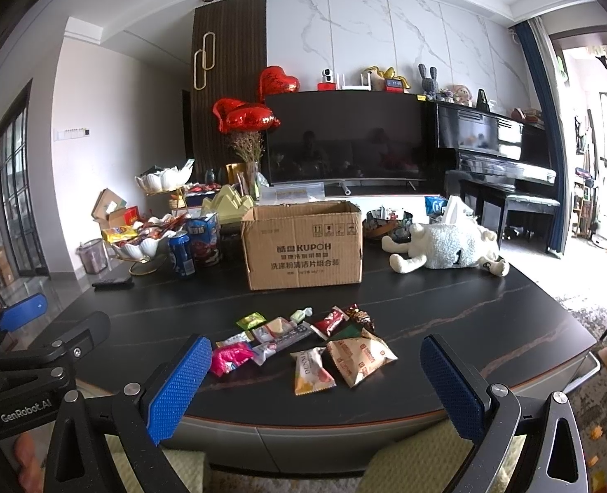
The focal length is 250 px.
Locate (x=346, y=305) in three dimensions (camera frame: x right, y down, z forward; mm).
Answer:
(80, 109, 456)

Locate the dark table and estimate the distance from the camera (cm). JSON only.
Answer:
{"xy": [477, 326], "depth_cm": 34.8}

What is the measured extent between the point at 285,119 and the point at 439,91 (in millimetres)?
1292

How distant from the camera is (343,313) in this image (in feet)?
1.361

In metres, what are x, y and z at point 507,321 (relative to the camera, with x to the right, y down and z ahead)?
(0.372, 0.133, 0.337)

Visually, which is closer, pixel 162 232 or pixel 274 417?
pixel 274 417

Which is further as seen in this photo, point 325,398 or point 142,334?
point 142,334

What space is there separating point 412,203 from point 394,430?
5.335 ft

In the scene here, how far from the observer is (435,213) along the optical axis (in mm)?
724

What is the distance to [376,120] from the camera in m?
1.703

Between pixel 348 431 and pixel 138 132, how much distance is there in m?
3.514

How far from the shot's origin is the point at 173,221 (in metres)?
0.657

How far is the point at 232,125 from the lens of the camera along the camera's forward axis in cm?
153.3

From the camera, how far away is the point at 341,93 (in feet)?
5.357

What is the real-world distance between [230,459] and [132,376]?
21.0cm

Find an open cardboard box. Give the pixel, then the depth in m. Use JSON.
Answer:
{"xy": [304, 246], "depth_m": 0.484}

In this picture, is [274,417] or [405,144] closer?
[274,417]

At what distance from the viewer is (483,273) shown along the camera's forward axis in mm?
511

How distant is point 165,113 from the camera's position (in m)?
2.998
